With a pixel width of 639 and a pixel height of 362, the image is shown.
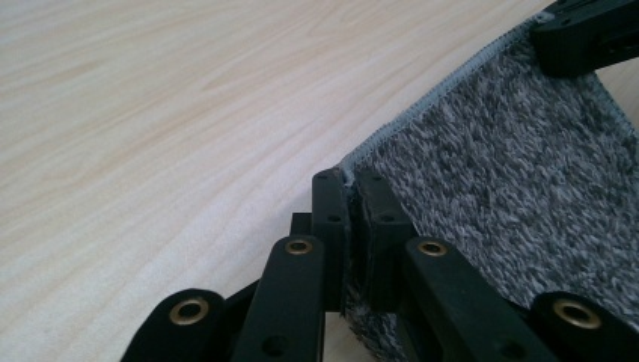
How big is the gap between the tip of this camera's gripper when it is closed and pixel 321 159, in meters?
0.049

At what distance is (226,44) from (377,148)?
0.465ft

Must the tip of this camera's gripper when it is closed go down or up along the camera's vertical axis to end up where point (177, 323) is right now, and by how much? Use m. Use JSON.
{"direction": "down", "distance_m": 0.017}

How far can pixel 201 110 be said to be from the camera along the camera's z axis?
0.171m

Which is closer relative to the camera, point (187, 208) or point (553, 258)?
point (553, 258)

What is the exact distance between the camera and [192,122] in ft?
0.549

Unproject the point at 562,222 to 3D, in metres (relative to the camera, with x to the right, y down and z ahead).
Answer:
(0.090, 0.015, 0.121)

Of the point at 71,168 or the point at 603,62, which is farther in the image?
the point at 71,168

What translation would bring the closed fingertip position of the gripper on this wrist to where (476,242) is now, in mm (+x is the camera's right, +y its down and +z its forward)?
(47, 15, 4)

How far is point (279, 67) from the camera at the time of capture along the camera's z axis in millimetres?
188

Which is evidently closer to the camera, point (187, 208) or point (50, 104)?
point (187, 208)

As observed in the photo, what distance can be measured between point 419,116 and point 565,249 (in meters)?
0.073

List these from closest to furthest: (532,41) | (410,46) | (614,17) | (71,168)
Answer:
(614,17) → (532,41) → (71,168) → (410,46)

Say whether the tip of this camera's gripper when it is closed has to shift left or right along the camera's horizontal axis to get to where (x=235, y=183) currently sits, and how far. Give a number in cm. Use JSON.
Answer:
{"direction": "left", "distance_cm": 4.8}

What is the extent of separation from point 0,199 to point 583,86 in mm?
260

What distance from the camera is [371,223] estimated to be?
7.7 centimetres

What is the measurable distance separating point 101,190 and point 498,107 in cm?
17.2

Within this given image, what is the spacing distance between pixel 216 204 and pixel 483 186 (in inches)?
4.26

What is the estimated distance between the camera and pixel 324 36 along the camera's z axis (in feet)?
0.665

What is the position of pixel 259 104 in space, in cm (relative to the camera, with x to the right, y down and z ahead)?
(-3.2, -4.1, 17.4)

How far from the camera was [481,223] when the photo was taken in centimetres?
11.8

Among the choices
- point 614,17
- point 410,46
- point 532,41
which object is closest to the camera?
point 614,17

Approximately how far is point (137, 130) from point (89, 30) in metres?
0.093

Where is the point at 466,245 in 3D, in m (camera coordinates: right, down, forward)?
(0.053, 0.023, 0.117)

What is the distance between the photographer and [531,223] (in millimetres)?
121

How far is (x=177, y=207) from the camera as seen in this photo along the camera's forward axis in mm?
144

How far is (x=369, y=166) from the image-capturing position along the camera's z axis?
0.099 metres
